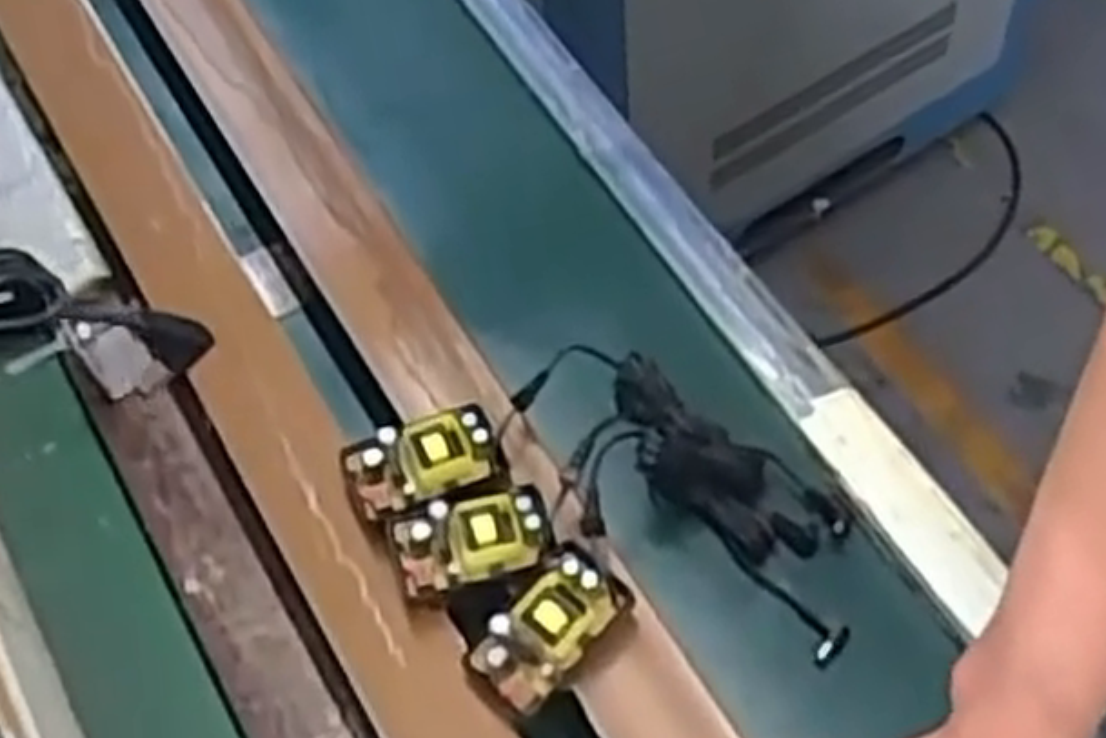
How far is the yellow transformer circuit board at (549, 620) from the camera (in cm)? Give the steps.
Edge pixels: (489, 690), (610, 569)
Actual size ≈ 7.3 cm
Size in the image = √((610 − 489)² + (690 − 569)²) = 171 px
Focal length ≈ 1450 px
Distance = focal length × actual size ÷ size in the image = 1450 × 7.3 ÷ 171 = 61.9 cm
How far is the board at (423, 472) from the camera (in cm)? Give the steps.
Edge pixels: (346, 489), (497, 435)
Actual size ≈ 7.4 cm
Size in the image = √((497 − 346)² + (489 − 435)²) = 160 px
Distance = focal length × actual size ÷ size in the image = 1450 × 7.4 ÷ 160 = 67.1 cm
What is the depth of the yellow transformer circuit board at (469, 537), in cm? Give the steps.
Edge pixels: (395, 566), (549, 513)
Actual size ≈ 7.4 cm
Size in the image = √((549 − 395)² + (566 − 513)²) = 163 px
Distance = focal length × actual size ÷ size in the image = 1450 × 7.4 ÷ 163 = 65.8 cm
